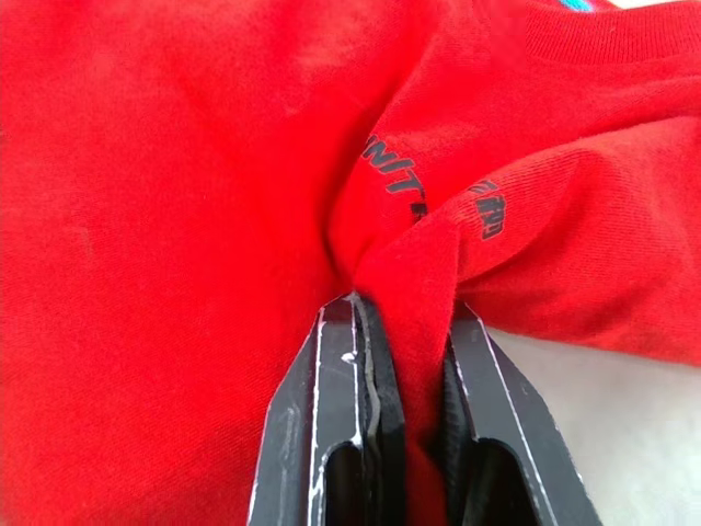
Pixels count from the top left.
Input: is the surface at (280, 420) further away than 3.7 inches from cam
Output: No.
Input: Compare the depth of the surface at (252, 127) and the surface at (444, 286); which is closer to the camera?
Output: The surface at (444, 286).
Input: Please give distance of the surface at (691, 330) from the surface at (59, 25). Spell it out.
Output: Seven inches.
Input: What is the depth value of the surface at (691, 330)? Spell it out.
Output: Four inches.
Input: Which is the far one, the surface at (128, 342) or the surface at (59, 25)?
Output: The surface at (59, 25).
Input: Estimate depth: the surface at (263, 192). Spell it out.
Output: Four inches.
